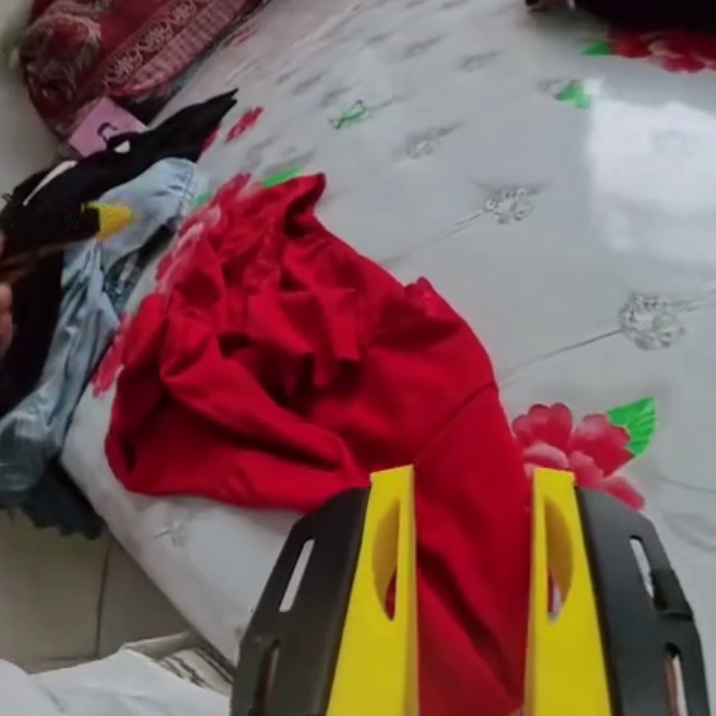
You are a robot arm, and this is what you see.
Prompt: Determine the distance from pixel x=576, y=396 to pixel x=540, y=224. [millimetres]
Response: 134 mm

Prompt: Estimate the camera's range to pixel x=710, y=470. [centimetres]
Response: 15.7 cm

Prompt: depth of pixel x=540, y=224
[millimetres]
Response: 280 mm

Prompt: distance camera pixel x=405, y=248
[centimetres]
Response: 34.0 cm

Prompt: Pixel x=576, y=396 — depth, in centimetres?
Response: 21.5 cm

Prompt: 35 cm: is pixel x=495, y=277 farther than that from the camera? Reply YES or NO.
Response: NO

